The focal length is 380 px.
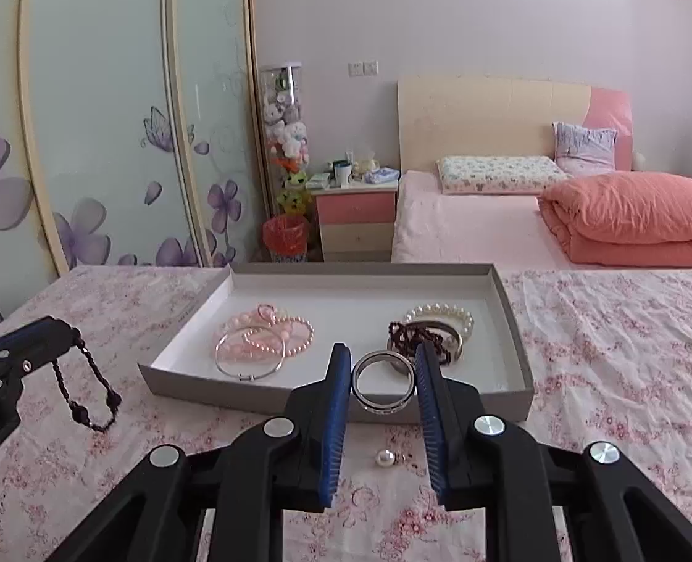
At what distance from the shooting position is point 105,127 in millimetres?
1048

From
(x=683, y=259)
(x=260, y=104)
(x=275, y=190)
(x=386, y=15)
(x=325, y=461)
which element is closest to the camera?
(x=325, y=461)

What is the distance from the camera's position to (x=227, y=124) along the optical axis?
1.858m

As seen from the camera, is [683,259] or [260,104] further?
[260,104]

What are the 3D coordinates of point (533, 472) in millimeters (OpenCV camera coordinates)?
(35, 37, 60)

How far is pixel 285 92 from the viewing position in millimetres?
1934

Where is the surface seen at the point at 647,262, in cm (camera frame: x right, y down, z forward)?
(95.6, -4.5, 93.4)

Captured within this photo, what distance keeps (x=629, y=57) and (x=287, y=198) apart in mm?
2357

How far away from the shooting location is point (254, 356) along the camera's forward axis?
347 millimetres

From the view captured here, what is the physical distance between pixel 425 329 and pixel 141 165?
4.471 ft

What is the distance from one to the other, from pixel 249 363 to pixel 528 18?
2.337m

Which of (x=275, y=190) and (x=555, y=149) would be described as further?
(x=275, y=190)

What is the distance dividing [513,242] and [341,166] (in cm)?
115.9

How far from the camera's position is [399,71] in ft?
6.383

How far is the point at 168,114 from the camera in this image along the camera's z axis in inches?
54.52

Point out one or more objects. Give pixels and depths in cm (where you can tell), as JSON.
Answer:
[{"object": "pearl bracelet", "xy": [441, 313]}, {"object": "thin silver bangle", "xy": [249, 361]}, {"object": "nightstand", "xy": [357, 218], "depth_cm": 203.7}, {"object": "orange quilt", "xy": [638, 223], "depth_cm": 89.7}, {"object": "bed cover", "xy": [662, 382], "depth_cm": 23.6}, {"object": "silver ring bangle", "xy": [383, 384]}]

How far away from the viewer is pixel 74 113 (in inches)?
35.08

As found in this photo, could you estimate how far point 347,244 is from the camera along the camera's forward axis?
6.950 ft
